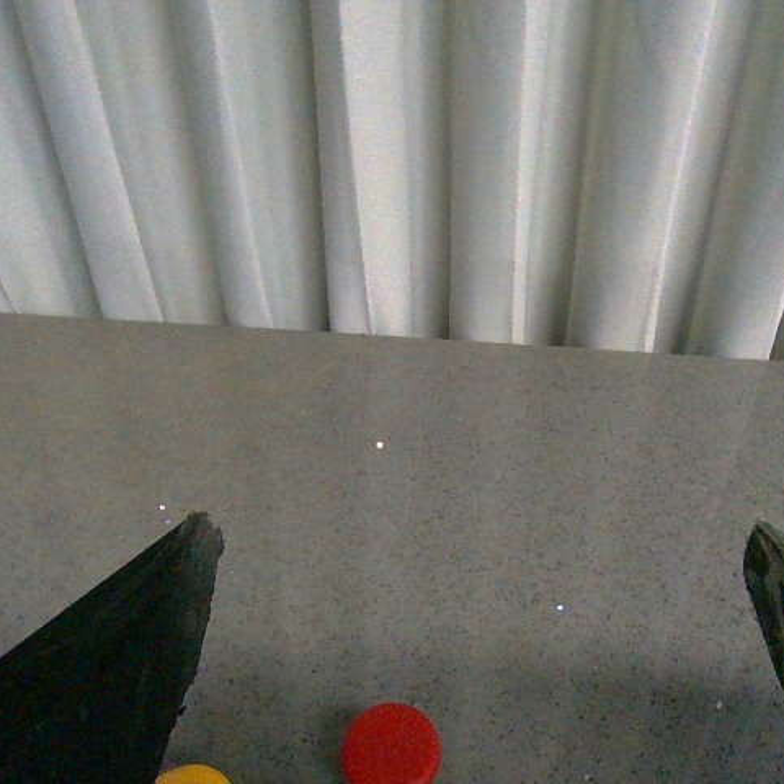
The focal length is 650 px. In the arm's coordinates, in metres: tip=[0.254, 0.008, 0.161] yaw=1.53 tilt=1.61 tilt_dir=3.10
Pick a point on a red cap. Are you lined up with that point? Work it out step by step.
Red cap: pixel (392, 743)
Going straight down, the gripper lands: below the image
Error right in the image ≈ -0.014 m
Error up in the image ≈ 0.080 m
Image right, in the arm's axes = (cos(yaw), sin(yaw)) = (cos(1.53), sin(1.53)) = (0.041, 0.999)
Image up, in the arm's axes = (-sin(yaw), cos(yaw)) = (-0.999, 0.041)
Move = error right × image right + error up × image up = -0.014 × (0.041, 0.999) + 0.080 × (-0.999, 0.041) = (-0.080, -0.011) m
Goal = tip + move = (0.254, 0.008) + (-0.080, -0.011) = (0.174, -0.003) m
Length of the move = √((-0.080)² + (-0.011)²) = 0.081 m
Lined up (within 0.02 m)? 0.081 ≥ 0.02, so no
